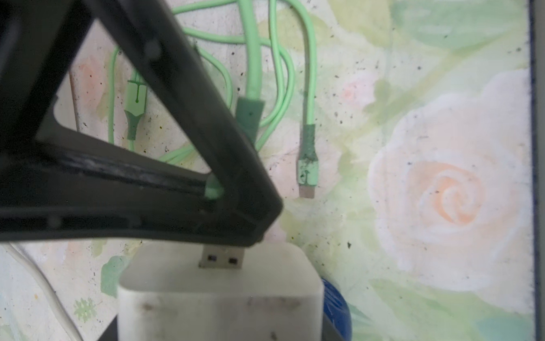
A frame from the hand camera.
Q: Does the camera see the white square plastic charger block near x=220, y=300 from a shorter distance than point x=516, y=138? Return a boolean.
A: True
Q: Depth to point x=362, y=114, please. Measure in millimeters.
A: 153mm.
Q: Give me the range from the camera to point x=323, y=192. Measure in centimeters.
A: 16.3cm.
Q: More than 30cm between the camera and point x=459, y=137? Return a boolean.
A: False
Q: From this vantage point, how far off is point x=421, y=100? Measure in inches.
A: 5.7in.
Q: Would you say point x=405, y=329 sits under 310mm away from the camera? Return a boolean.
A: True
